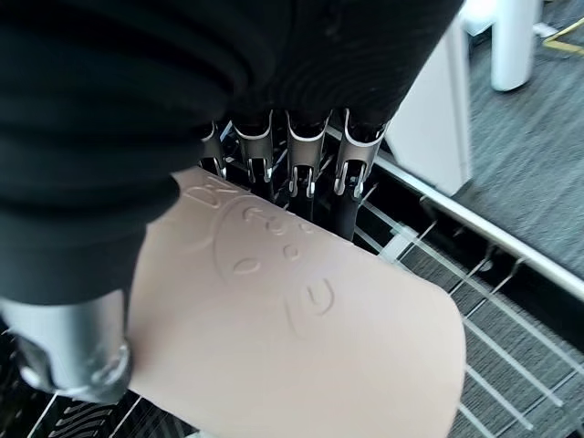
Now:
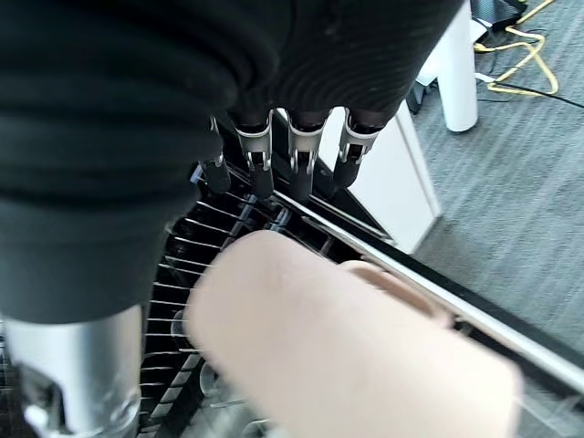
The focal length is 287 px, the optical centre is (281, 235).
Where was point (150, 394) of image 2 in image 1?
hidden
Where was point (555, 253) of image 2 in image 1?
[583, 228]
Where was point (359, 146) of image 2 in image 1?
on the gripper
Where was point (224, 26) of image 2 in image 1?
on the gripper
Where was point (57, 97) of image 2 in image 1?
on the gripper
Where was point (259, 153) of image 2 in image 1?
on the gripper
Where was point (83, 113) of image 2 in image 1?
on the gripper
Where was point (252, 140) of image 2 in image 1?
on the gripper
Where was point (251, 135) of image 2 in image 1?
on the gripper
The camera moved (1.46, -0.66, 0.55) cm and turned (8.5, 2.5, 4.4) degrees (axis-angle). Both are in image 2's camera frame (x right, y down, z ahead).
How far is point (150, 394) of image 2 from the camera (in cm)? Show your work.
Match in image 1: hidden, so can't triangulate
Estimated depth ≈ 27.5 cm
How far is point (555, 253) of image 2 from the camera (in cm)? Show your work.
Match in image 1: (583, 228)
Lens distortion: small
With the camera's turn undone = (583, 228) rotated by (-8.5, -2.5, -4.4) degrees = (558, 248)
Parallax in y = 248 - 253 = -5 px, too small to triangulate
Estimated depth ≈ 48.2 cm
